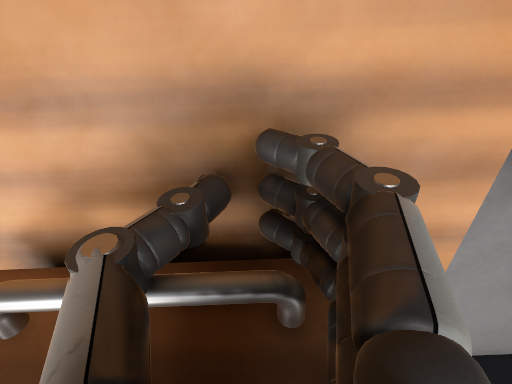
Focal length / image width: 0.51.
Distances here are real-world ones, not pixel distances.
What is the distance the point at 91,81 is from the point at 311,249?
0.121m

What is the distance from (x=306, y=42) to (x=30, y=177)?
0.504 feet

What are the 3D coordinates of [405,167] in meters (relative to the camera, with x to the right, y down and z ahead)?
(0.080, -0.013, 0.144)

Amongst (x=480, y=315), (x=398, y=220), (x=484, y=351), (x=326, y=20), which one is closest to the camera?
(x=398, y=220)

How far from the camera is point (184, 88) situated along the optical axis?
119 mm

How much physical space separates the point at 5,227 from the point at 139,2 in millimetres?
153

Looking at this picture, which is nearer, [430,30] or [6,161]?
[430,30]

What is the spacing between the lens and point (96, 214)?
157 millimetres

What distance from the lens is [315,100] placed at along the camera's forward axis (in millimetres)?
123

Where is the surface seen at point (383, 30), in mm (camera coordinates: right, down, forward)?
(51, -65, 108)

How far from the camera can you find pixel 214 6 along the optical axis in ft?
0.336

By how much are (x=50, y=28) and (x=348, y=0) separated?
116 mm

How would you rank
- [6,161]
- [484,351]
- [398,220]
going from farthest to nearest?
[484,351] > [6,161] > [398,220]

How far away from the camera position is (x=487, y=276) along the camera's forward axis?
4.446ft

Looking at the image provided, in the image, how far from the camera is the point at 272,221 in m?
0.138

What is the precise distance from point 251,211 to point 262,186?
34mm

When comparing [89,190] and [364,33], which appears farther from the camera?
[89,190]

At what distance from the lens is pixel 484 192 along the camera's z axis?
154 millimetres

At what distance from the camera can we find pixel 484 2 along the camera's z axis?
0.104m

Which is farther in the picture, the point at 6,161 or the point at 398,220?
the point at 6,161

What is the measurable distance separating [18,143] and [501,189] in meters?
1.427

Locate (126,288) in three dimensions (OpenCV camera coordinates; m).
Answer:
(-0.037, 0.028, 0.077)

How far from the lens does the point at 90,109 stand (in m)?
0.123
